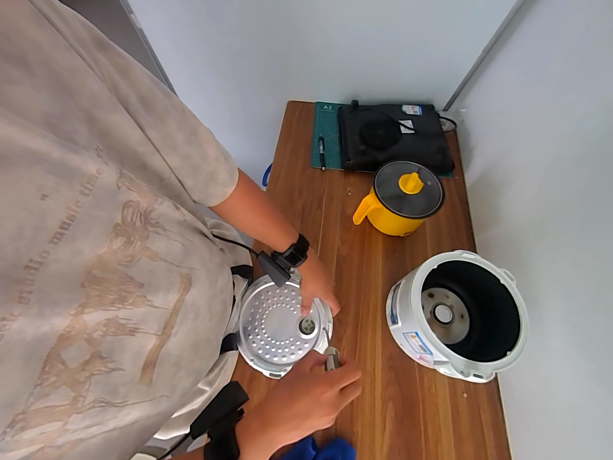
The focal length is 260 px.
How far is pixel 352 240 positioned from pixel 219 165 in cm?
44.9

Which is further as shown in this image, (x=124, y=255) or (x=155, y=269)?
(x=155, y=269)

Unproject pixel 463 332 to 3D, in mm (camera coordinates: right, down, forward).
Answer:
(326, 211, 538)

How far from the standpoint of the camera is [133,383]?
25.2cm

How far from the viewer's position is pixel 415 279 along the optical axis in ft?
1.597

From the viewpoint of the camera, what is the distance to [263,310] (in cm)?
54.2

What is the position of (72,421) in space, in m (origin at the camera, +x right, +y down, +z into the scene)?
(-0.182, 0.149, 0.202)

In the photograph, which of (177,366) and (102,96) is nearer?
(102,96)

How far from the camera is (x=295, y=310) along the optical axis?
539 mm

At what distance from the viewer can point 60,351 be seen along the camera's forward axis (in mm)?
189

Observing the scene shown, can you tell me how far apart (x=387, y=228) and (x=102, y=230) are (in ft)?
2.045

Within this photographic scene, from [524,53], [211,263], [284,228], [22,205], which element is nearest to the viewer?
[22,205]

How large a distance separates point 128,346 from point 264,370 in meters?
0.339

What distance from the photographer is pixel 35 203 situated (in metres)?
0.168

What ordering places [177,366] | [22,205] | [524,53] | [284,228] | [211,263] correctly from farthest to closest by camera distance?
[524,53], [284,228], [211,263], [177,366], [22,205]

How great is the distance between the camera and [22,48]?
165 millimetres

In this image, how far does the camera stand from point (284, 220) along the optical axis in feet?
1.420

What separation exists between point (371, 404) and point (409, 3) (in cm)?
95.1

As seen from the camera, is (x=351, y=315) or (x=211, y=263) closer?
(x=211, y=263)

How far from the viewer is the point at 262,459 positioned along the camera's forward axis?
0.284 meters

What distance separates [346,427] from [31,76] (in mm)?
669

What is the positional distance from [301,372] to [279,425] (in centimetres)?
6.4

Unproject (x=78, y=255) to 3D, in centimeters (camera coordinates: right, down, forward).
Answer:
(-17.1, 1.9, 19.5)
